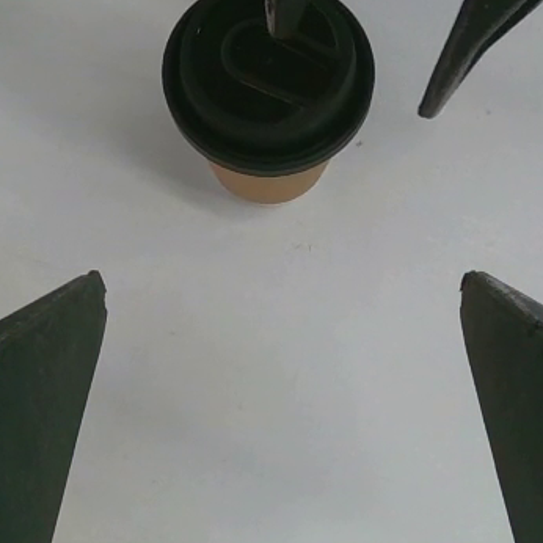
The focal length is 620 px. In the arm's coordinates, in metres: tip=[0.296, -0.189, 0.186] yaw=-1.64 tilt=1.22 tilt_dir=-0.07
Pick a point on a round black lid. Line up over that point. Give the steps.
Round black lid: pixel (270, 105)
Spot straight below the gripper: (284, 367)
Error right in the image ~ -0.005 m
Error up in the image ~ 0.093 m
Image right, in the arm's axes = (cos(yaw), sin(yaw)) = (cos(-1.64), sin(-1.64)) = (-0.069, -0.998)
Image up, in the arm's axes = (-sin(yaw), cos(yaw)) = (0.998, -0.069)
Move = error right * image right + error up * image up = -0.005 * (-0.069, -0.998) + 0.093 * (0.998, -0.069) = (0.093, -0.001) m
Target = tip + move = (0.296, -0.189) + (0.093, -0.001) = (0.389, -0.190) m
Distance to move = sqrt(0.093**2 + (-0.001)**2) = 0.093 m
Lined up before moving (within 0.02 m)? 0.093 >= 0.02, so no
